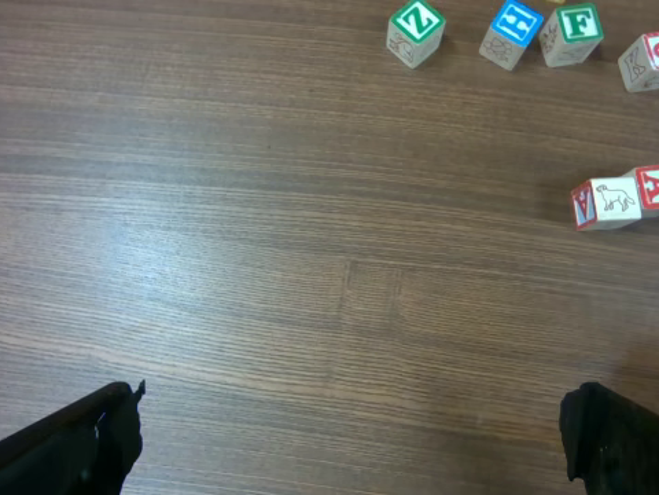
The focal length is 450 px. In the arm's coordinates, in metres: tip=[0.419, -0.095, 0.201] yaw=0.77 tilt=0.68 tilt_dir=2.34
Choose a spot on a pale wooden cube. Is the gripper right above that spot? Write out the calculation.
Pale wooden cube: at (607, 208)
Where the gripper would land: (356, 367)
Gap right in the image ≈ 0.162 m
Gap up in the image ≈ 0.103 m
Image right, in the arm's axes = (cos(yaw), sin(yaw)) = (cos(0.77), sin(0.77)) = (0.718, 0.696)
Image up, in the arm's axes = (-sin(yaw), cos(yaw)) = (-0.696, 0.718)
Move = gap right × image right + gap up × image up = 0.162 × (0.718, 0.696) + 0.103 × (-0.696, 0.718) = (0.045, 0.187) m
Goal = tip + move = (0.419, -0.095) + (0.045, 0.187) = (0.464, 0.092) m
Distance to move = √(0.045² + 0.187²) = 0.192 m
Lined up (within 0.02 m)? 0.192 ≥ 0.02, so no
